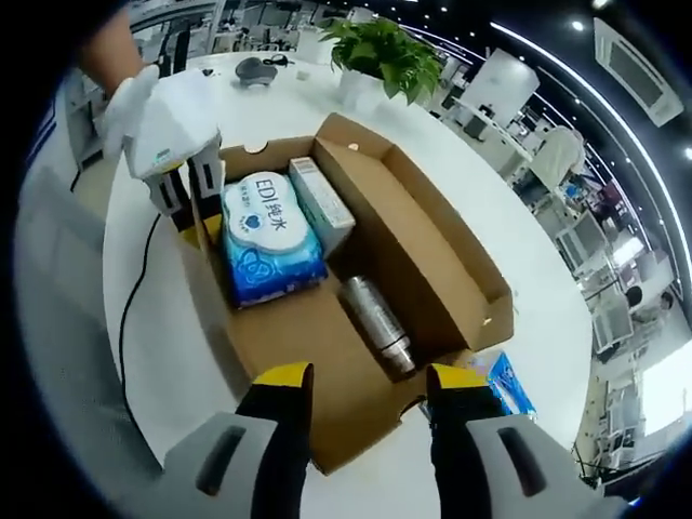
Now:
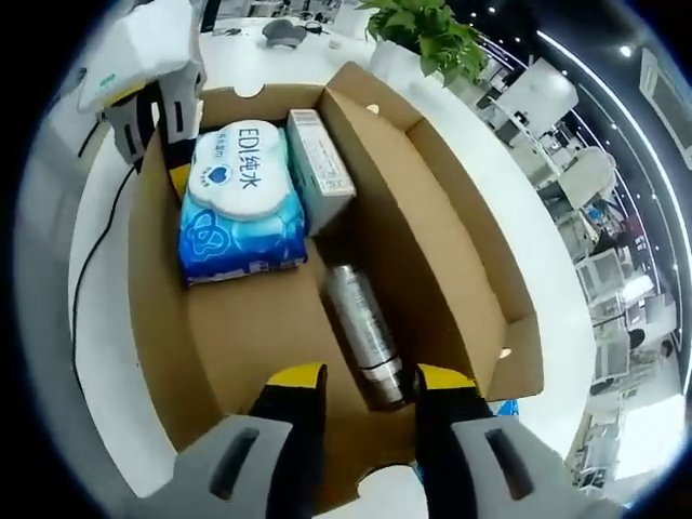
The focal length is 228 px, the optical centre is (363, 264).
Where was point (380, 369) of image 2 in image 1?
[393, 347]
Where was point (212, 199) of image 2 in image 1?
[255, 240]
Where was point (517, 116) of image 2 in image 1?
[482, 110]
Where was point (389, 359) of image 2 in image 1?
[399, 338]
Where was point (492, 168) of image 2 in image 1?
[461, 171]
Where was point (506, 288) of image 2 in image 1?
[481, 274]
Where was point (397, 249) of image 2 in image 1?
[391, 258]
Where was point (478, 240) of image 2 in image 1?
[452, 241]
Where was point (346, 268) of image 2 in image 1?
[356, 279]
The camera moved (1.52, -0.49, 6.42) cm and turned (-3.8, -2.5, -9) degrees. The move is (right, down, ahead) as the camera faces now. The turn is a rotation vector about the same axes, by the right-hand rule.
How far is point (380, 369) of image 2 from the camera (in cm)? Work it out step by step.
Match in image 1: (393, 347)
Lens distortion: too large to triangulate
Depth by eye ≈ 15.0 cm
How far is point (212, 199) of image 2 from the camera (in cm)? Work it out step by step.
Match in image 1: (255, 240)
Lens distortion: too large to triangulate
Depth by eye ≈ 11.8 cm
